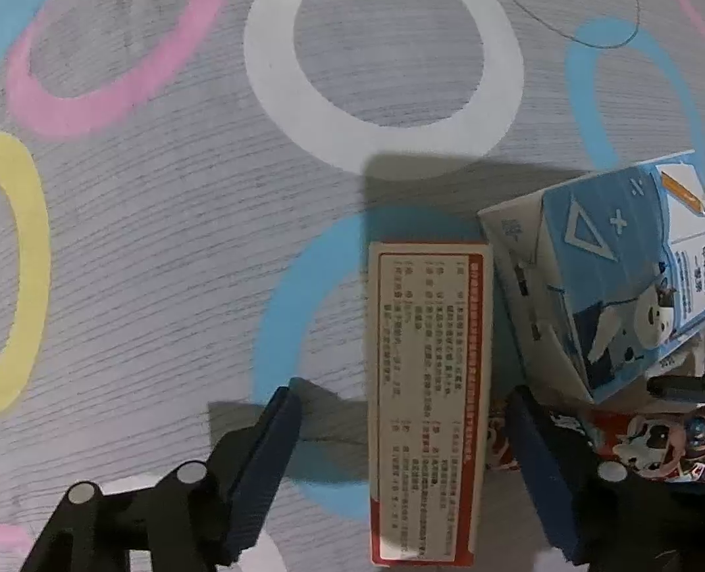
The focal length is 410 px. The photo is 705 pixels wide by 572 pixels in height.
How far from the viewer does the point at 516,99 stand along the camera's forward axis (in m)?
0.14

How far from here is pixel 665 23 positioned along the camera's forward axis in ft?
0.49

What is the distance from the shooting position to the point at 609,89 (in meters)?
0.14

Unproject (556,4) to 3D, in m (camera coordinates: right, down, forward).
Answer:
(0.090, -0.134, 0.137)

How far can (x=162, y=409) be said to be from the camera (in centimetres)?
11.8

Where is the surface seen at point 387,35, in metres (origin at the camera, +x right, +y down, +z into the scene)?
(0.010, -0.092, 0.127)

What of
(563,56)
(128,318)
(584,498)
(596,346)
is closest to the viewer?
(584,498)

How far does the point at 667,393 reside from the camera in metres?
0.10

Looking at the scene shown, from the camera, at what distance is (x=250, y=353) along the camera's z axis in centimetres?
12.3

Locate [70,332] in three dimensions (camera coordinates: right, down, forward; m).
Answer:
(-0.097, 0.015, 0.112)

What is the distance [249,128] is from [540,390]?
0.13 meters

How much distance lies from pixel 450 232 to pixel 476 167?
2.6 centimetres

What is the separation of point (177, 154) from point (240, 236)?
3.5 centimetres

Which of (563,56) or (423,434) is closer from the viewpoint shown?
(423,434)

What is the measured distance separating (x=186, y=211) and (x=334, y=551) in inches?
5.11

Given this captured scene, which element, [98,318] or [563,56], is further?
[563,56]

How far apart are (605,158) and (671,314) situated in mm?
77

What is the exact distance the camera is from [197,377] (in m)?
0.12

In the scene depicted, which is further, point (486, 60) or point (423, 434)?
point (486, 60)

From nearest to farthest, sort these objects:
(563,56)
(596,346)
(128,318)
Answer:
(596,346) < (128,318) < (563,56)

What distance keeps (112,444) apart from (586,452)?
0.14 m

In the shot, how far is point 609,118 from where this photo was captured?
0.14m

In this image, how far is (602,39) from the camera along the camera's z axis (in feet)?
0.46
